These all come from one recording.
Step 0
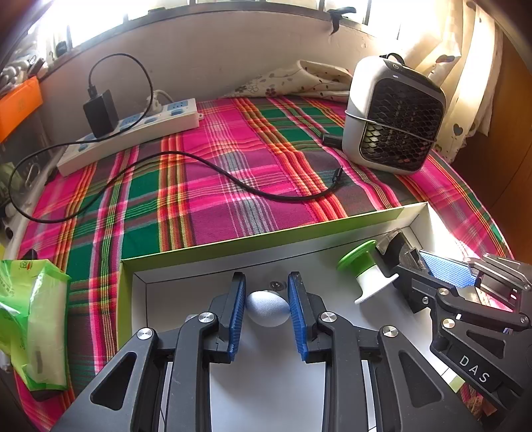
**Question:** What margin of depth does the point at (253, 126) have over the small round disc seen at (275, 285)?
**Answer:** 13.2 cm.

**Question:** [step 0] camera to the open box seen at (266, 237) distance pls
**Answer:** 11.8 cm.

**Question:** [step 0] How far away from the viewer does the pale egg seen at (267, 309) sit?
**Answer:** 10.2 cm.

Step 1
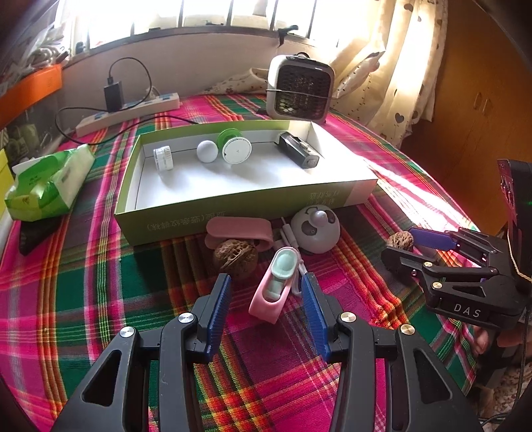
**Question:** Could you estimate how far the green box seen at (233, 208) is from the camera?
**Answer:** 15.1 cm.

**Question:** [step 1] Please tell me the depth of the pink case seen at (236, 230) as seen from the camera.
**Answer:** 13.8 cm.

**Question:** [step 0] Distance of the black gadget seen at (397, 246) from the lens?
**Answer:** 12.9 cm.

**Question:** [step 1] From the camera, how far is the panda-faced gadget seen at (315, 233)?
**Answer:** 15.5 cm.

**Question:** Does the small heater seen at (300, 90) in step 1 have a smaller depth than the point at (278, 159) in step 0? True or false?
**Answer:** False.

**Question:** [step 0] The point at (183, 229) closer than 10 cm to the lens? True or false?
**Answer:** False.

